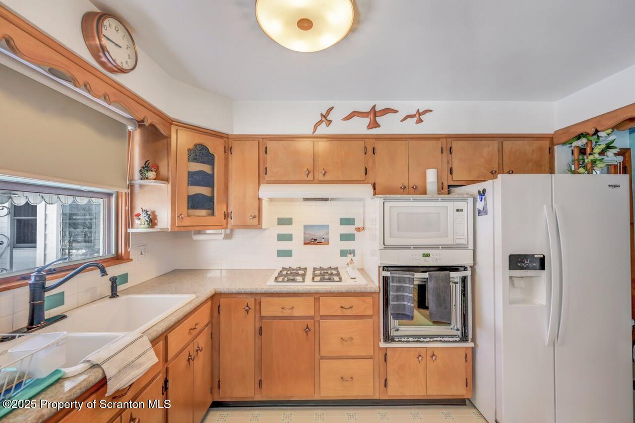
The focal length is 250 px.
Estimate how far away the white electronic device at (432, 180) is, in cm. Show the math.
Endpoints: (431, 168), (432, 195)
Actual size ≈ 22.7 cm
Size in pixels = √((432 - 431)² + (195 - 168)²) = 27 px
Distance = focal length × actual size / size in pixels = 250 × 22.7 / 27 = 210.2 cm
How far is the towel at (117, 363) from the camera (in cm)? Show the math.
Endpoints: (104, 373), (152, 345)
Actual size ≈ 22.5 cm
Size in pixels = √((152 - 104)² + (373 - 345)²) = 56 px
Distance = focal length × actual size / size in pixels = 250 × 22.5 / 56 = 100.4 cm
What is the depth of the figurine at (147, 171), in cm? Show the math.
Endpoints: (148, 159), (148, 179)
Actual size ≈ 13.8 cm
Size in pixels = 179 - 159 = 20 px
Distance = focal length × actual size / size in pixels = 250 × 13.8 / 20 = 172.5 cm
